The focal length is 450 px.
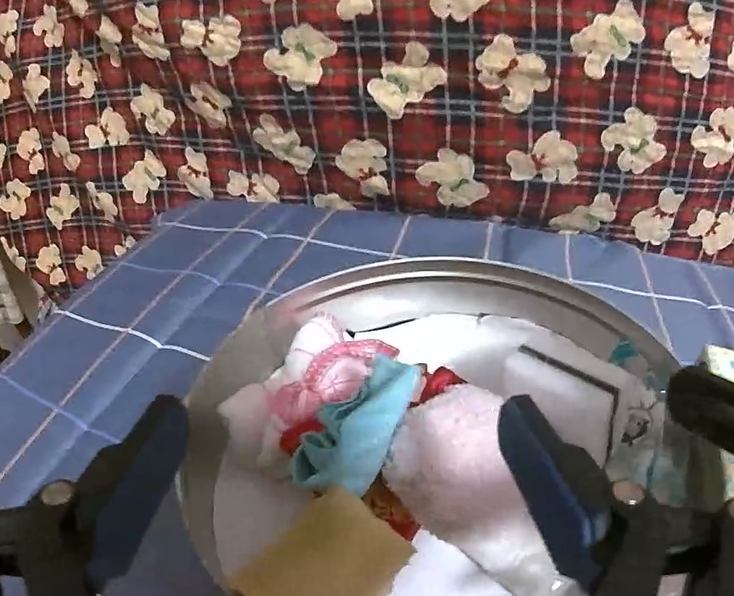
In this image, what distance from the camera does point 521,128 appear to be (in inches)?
15.80

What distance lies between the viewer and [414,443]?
0.18 m

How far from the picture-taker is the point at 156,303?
0.36 m

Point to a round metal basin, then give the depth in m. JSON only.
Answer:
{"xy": [428, 275], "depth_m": 0.309}

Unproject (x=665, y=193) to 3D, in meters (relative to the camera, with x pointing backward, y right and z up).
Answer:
(-0.405, 0.332, 0.111)

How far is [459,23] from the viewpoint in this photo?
1.133 ft

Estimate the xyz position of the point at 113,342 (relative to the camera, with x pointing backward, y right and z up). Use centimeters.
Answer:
(-32.0, -20.5, -3.8)

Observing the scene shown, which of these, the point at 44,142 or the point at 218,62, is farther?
the point at 44,142

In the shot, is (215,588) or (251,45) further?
(251,45)

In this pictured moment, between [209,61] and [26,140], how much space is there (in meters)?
0.41

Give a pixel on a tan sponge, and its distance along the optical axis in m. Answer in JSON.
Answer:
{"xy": [325, 571], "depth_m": 0.133}

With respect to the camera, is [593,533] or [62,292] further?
[62,292]

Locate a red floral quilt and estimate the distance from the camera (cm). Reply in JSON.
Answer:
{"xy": [428, 1], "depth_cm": 33.8}

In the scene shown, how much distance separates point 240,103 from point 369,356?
1.155 feet

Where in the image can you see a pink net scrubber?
[336,381]

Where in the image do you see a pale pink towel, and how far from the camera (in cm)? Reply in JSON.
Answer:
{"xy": [457, 469], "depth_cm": 16.4}

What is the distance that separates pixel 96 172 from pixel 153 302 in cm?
35.8

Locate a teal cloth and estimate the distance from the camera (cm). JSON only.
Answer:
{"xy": [362, 432], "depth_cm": 16.8}

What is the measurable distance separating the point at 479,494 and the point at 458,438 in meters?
0.03

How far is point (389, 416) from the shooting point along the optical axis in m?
0.17

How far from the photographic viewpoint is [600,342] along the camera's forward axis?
0.883 feet

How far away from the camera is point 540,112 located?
1.270ft

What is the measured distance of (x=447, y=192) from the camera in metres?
0.47
